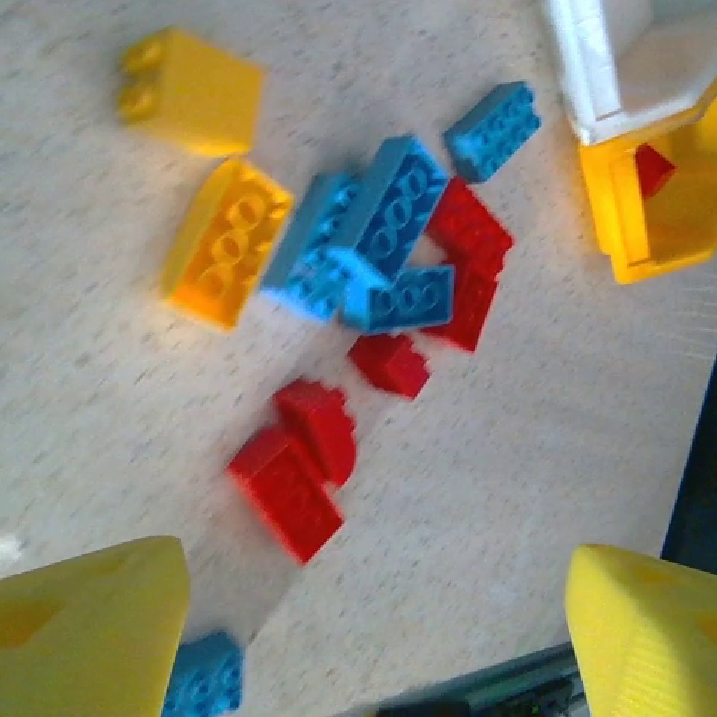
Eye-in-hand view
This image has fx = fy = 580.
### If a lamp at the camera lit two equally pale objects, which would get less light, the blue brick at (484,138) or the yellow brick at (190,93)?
The blue brick

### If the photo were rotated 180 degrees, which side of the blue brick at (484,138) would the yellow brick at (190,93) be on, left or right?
Right

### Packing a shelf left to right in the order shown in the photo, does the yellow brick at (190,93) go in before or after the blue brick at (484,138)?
Before

